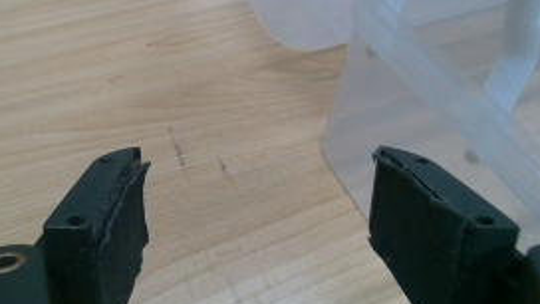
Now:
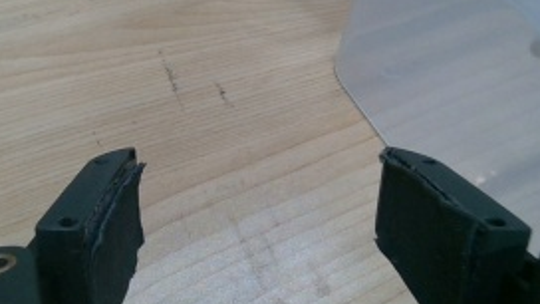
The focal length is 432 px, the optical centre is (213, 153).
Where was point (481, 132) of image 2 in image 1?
hidden
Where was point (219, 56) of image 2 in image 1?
[221, 134]
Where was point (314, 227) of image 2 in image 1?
[301, 290]
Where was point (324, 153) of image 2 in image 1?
[311, 224]
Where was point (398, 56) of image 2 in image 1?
[371, 144]
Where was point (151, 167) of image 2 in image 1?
[161, 234]
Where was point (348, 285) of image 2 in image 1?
out of view
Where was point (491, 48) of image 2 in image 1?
[440, 149]
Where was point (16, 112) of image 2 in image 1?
[45, 182]
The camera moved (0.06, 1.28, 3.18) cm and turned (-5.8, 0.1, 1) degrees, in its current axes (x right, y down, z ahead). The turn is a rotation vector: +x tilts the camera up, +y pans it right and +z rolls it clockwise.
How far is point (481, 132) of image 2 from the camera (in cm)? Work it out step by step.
In image 1: hidden, so can't triangulate
Estimated depth ≈ 14.9 cm
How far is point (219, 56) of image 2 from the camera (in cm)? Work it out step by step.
In image 1: (221, 134)
Lens distortion: small
With the camera's turn undone = (221, 134) rotated by (5.8, -0.1, -1) degrees = (220, 90)
Parallax in y = 90 - 56 = 34 px
Pixels from centre = 90 - 153 = -63 px
Depth = (focal length · move down - pixels from centre · move ahead) / parallax = (432 · 1.28 - (-63) · 3.18) / 34 = (552.96 - (-200.34)) / 34 = 753.3 / 34 = 22.2 cm
